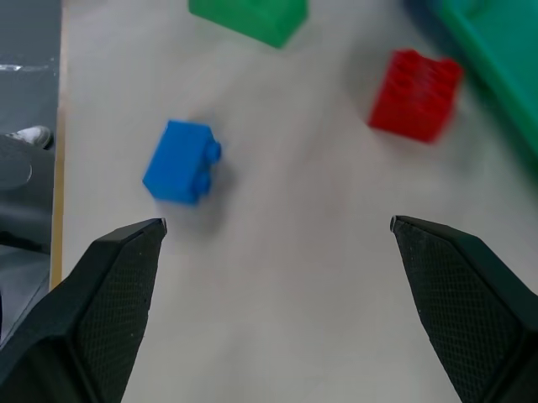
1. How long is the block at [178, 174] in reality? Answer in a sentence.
The physical length of the block at [178, 174] comes to roughly 34 millimeters.
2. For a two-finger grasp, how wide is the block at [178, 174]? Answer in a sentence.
In reality, the block at [178, 174] is 23 millimeters wide.
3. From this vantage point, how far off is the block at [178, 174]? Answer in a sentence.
The block at [178, 174] sits 131 millimeters from the camera.
